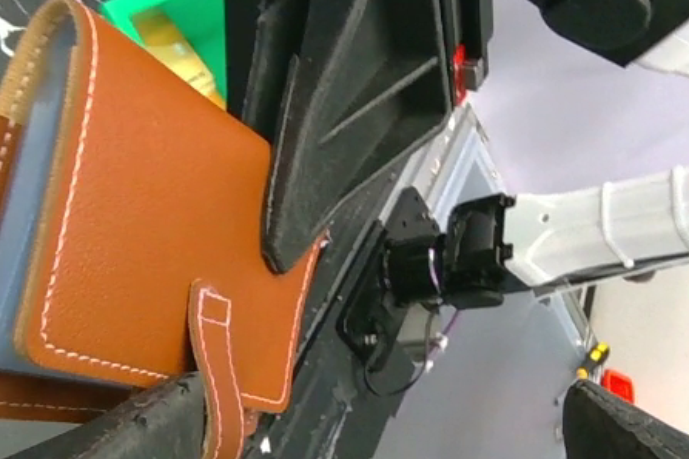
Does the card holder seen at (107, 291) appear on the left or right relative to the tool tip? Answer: left
